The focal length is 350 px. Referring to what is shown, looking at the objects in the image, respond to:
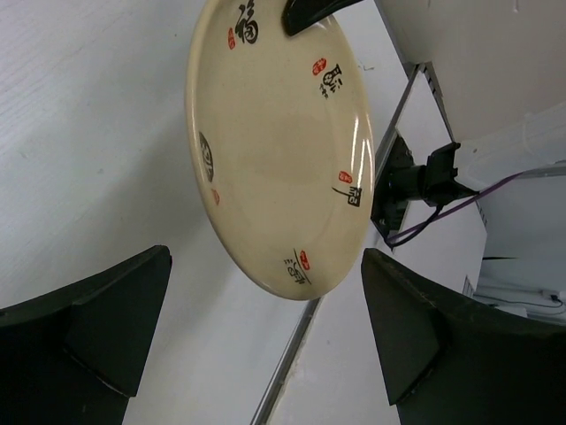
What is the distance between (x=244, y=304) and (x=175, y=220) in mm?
129

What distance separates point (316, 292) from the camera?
16.9cm

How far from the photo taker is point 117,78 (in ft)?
1.009

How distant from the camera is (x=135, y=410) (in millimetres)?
311

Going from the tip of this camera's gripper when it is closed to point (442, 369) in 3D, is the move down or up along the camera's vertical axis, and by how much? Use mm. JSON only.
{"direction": "down", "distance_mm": 17}

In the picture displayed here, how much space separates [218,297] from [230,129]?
26.3cm

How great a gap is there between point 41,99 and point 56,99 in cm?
1.0

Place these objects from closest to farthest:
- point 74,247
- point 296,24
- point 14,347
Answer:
point 14,347, point 296,24, point 74,247

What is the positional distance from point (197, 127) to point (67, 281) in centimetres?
22.9

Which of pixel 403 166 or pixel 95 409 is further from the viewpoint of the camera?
pixel 403 166

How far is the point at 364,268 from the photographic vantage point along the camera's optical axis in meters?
0.144

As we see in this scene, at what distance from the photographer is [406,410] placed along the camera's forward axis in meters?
0.097

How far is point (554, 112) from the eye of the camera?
399mm

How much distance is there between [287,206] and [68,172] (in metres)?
0.202

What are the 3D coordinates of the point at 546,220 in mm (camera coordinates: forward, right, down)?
(947, 745, 11)

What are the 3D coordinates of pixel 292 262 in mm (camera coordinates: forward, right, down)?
(171, 8, 23)

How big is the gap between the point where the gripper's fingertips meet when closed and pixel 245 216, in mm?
19

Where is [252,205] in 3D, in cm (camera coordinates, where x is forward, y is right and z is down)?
(16.0, -1.1, -0.5)

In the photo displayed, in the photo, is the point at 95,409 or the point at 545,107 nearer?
the point at 95,409

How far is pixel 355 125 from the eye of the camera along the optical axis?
8.50 inches

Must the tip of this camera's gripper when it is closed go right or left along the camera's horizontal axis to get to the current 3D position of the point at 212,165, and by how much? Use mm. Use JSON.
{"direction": "left", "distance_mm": 19}

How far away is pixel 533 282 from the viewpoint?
47.17 inches

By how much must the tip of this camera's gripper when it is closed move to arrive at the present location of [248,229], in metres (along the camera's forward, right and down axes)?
(0.003, -0.007, -0.011)

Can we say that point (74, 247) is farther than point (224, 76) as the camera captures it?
Yes

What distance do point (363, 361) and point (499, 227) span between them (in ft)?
2.529

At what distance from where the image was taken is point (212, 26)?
0.413 feet

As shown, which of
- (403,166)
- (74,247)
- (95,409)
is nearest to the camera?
(95,409)
